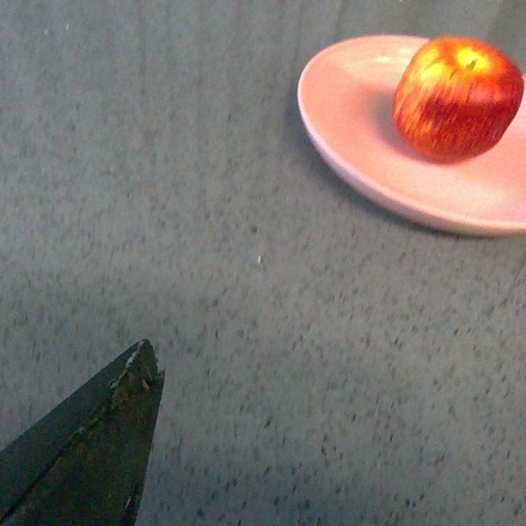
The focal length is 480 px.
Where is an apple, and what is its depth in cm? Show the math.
Location: (458, 95)
Edge pixels: (422, 154), (489, 44)
Size in pixels = √((489 - 422)² + (154 - 44)²) = 129 px
True size ≈ 7.3 cm
Depth = focal length × true size / size in pixels = 480 × 7.3 / 129 = 27.2 cm
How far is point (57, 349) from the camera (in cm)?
19.3
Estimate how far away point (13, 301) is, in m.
0.20
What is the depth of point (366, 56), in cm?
35.0
